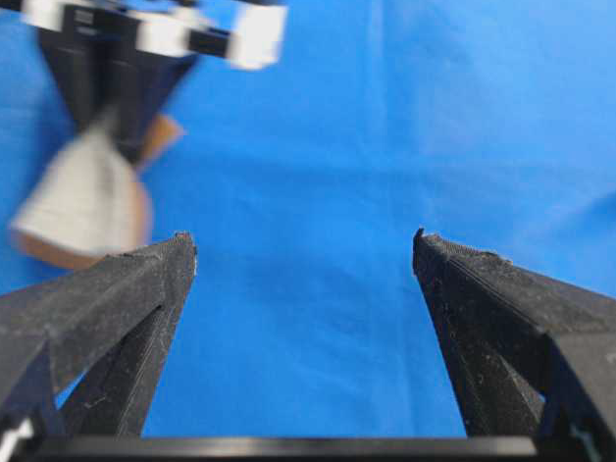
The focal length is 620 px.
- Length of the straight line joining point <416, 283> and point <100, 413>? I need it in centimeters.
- It's about 23.1 centimeters.
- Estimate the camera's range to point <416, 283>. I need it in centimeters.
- 33.3 centimeters from the camera.
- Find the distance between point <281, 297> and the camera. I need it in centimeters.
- 32.3 centimeters.
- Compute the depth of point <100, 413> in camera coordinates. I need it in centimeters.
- It's 12.5 centimeters away.
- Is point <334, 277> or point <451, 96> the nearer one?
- Point <334, 277>, by the look of it.
